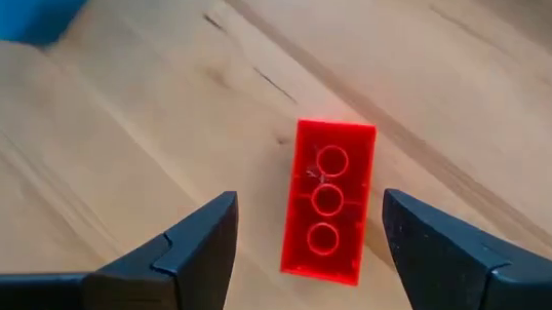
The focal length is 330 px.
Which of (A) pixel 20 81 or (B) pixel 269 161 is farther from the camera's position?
(A) pixel 20 81

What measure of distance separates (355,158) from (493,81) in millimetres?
72

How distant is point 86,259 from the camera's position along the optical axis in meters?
0.185

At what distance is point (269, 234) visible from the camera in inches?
6.44

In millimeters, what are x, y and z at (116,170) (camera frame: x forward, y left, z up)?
(183, 87, -9)

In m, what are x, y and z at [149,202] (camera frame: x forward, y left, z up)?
(0.178, 0.067, -0.025)

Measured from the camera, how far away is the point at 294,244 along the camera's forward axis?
0.459 feet

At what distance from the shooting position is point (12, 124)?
0.654 feet

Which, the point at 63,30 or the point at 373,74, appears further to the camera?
the point at 63,30

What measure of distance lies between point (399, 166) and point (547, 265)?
93mm

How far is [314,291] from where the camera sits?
0.518 feet

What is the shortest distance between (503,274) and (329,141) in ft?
0.286

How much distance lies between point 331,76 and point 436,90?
48mm

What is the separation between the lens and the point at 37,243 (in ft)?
0.632

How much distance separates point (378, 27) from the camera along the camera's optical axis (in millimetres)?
155

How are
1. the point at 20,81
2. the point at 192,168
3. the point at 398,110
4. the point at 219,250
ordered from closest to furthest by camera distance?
1. the point at 219,250
2. the point at 398,110
3. the point at 192,168
4. the point at 20,81

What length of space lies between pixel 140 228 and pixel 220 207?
0.107 metres

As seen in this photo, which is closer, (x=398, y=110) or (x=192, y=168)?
(x=398, y=110)

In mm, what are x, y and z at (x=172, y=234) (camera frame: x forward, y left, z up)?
(75, 23, -18)

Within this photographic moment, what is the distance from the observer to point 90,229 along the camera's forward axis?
18.5 centimetres

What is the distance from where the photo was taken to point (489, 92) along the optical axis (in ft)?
0.471

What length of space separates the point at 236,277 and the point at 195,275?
10.4cm

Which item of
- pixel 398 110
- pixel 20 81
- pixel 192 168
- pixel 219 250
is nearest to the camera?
pixel 219 250
